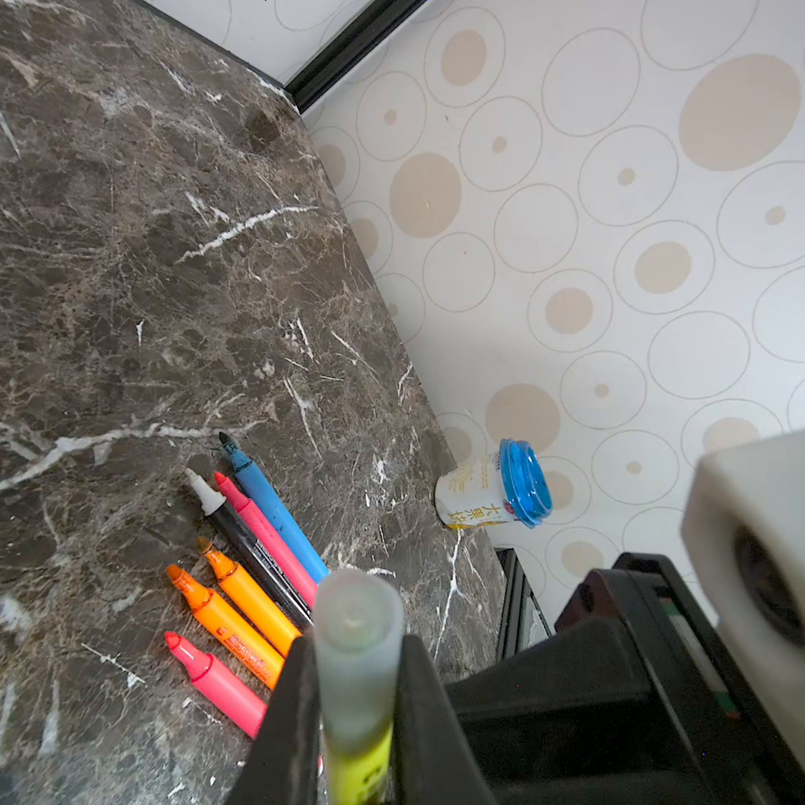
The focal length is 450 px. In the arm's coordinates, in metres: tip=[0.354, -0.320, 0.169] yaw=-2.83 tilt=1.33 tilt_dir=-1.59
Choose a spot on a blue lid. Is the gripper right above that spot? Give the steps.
Blue lid: at (528, 493)
Where the gripper would land: (355, 657)
Error right in the image ≈ 0.367 m
Error up in the image ≈ 0.213 m
Image right, in the arm's axes = (cos(yaw), sin(yaw)) = (cos(-2.83), sin(-2.83)) = (-0.952, -0.307)
Image up, in the arm's axes = (-sin(yaw), cos(yaw)) = (0.307, -0.952)
Move = error right × image right + error up × image up = 0.367 × (-0.952, -0.307) + 0.213 × (0.307, -0.952) = (-0.284, -0.315) m
Goal = tip + move = (0.354, -0.320) + (-0.284, -0.315) = (0.070, -0.635) m
Length of the move = √((-0.284)² + (-0.315)²) = 0.424 m
Lined up (within 0.02 m)? 0.424 ≥ 0.02, so no
